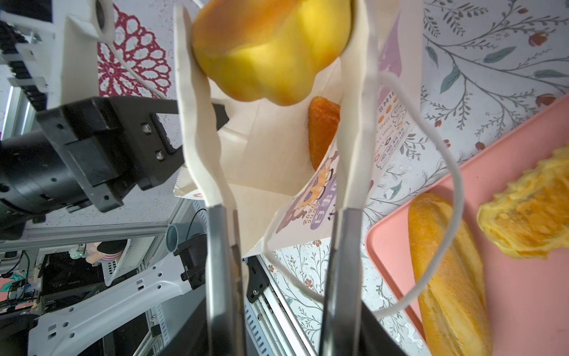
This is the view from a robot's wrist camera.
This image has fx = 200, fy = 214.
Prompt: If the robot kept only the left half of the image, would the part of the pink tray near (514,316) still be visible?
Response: No

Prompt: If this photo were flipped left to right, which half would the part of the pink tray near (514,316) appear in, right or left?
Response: Left

